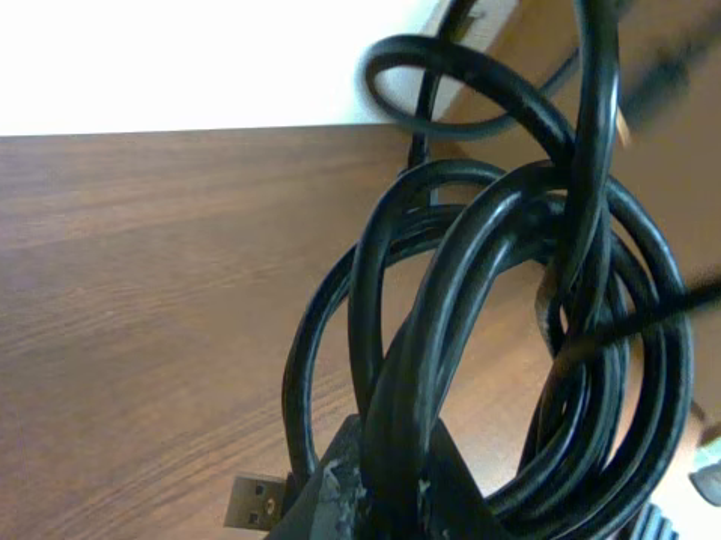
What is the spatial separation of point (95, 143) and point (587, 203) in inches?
24.24

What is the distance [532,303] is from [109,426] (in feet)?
2.10

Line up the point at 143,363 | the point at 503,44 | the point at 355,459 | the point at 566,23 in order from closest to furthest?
the point at 355,459 < the point at 143,363 < the point at 566,23 < the point at 503,44

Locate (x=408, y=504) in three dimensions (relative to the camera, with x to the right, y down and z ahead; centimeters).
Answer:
(0.8, 3.7, 7.7)

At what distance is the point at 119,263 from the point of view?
0.50 m

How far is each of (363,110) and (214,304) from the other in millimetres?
520

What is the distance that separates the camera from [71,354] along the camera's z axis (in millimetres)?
428

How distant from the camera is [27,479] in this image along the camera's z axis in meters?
0.36

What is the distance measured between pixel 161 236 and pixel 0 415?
0.744 feet

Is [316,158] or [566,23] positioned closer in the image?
[316,158]

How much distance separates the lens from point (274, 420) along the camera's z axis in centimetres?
47.0

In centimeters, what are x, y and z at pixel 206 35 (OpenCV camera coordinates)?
(-17.7, -27.3, 58.2)

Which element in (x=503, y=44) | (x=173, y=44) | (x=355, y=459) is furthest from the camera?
(x=503, y=44)

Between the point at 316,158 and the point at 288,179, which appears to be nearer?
the point at 288,179

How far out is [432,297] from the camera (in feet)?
0.30

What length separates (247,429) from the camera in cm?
45.3

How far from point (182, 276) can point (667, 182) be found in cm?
79.1

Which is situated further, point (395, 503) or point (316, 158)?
point (316, 158)

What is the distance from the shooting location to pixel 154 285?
50.5 centimetres

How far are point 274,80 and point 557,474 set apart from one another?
0.68 meters

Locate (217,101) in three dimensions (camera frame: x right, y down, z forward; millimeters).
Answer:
(-190, -226, 672)

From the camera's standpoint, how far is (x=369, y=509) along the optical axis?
7.8cm

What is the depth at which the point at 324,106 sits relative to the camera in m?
0.81
